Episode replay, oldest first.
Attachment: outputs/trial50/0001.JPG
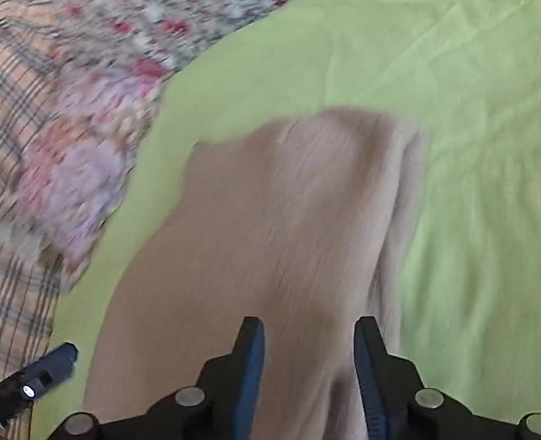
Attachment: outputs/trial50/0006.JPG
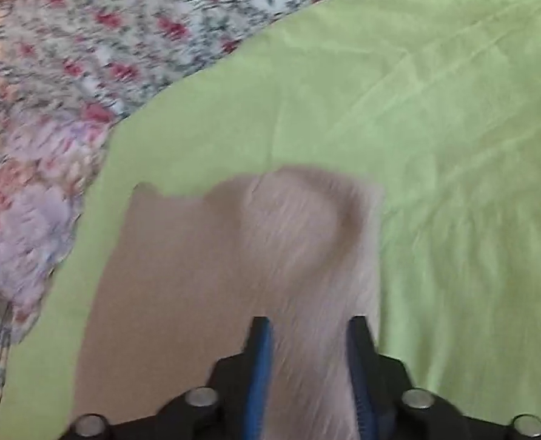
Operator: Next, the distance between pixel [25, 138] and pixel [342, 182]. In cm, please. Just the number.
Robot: 63.8
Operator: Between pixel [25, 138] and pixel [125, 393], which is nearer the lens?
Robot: pixel [125, 393]
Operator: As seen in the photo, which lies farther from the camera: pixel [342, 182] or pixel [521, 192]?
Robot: pixel [342, 182]
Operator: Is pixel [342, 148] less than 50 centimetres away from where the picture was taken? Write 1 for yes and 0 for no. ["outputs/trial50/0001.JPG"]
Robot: 1
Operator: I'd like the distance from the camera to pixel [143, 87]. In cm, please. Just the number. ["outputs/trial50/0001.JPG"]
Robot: 64.4
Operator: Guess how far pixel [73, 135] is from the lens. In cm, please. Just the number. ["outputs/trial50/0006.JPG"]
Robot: 61.0
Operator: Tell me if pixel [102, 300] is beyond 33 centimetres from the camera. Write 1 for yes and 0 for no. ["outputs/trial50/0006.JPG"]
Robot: 0
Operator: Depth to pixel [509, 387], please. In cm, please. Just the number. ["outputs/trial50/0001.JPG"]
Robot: 12.2
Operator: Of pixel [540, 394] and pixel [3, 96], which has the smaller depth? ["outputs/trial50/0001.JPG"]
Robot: pixel [540, 394]
